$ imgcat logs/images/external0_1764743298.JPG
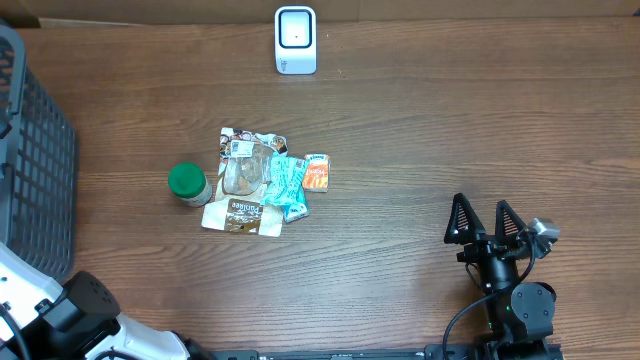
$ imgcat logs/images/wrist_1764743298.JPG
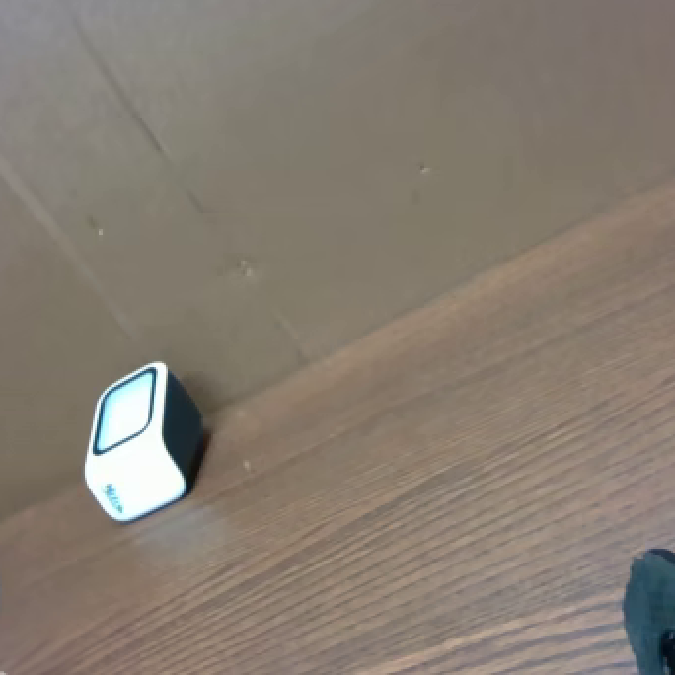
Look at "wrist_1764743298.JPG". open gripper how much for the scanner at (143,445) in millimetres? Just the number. 119
